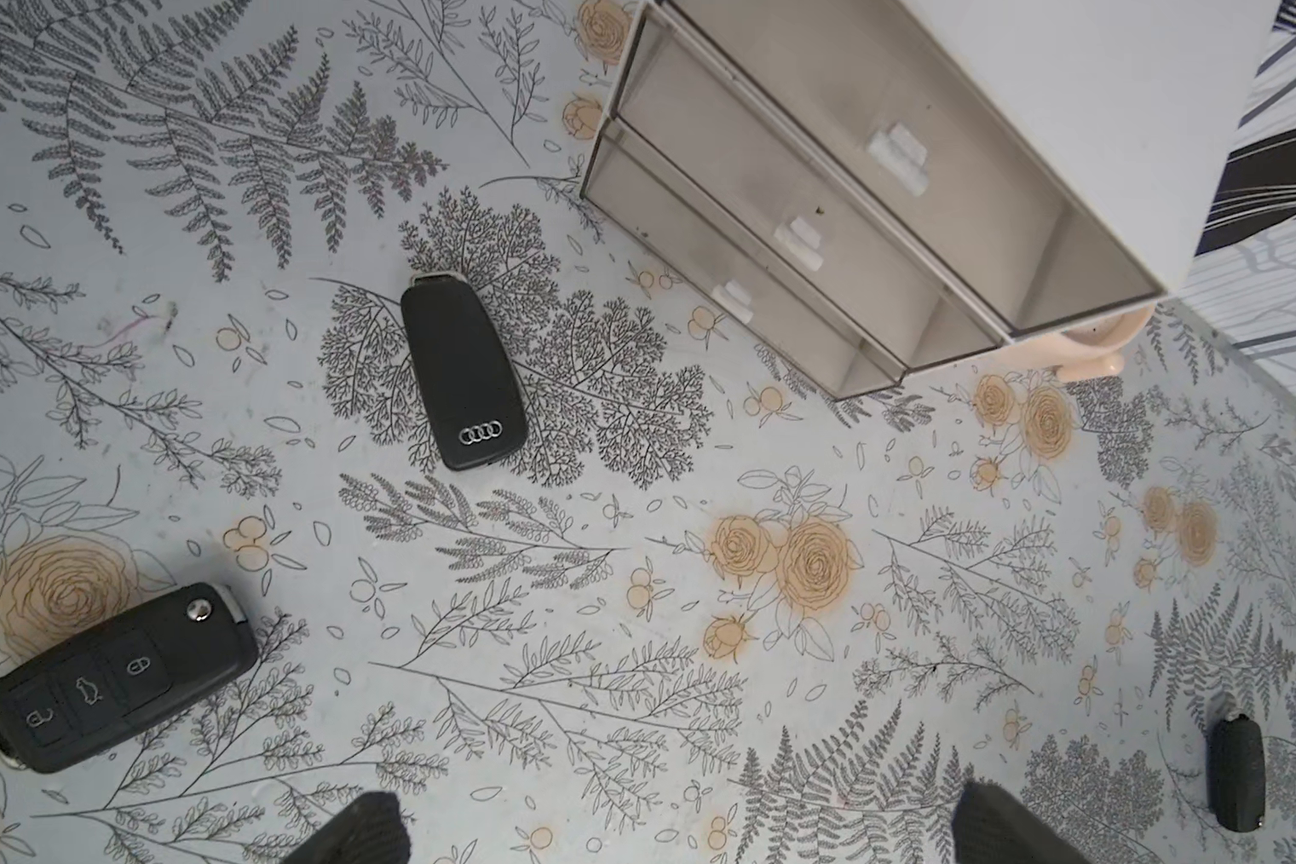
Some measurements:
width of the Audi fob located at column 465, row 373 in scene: 3.4 cm
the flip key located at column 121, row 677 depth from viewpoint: 17.7 cm
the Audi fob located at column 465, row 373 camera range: 20.9 cm
